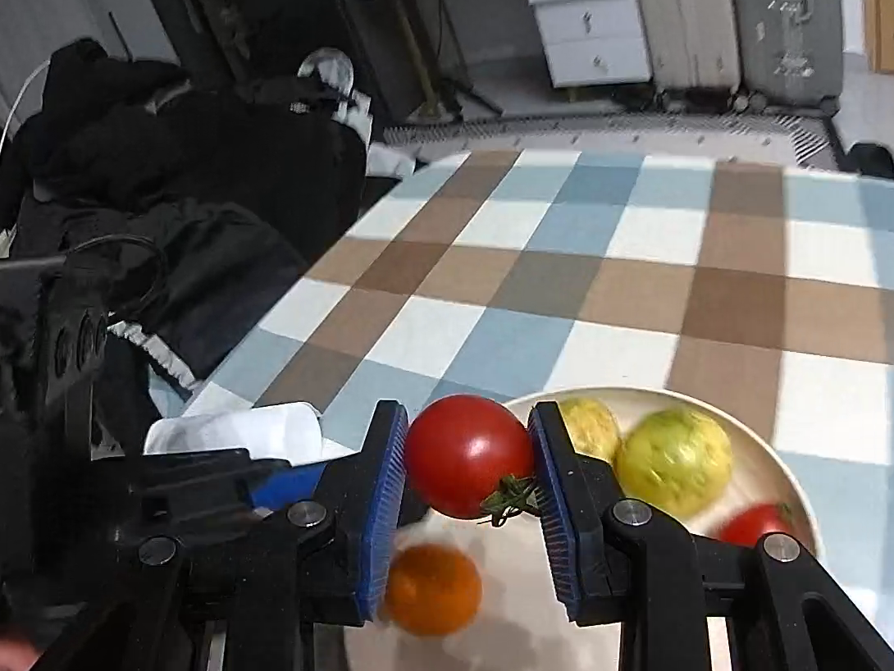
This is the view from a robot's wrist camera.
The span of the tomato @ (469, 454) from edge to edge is 3 cm.
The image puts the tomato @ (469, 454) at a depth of 10 cm.
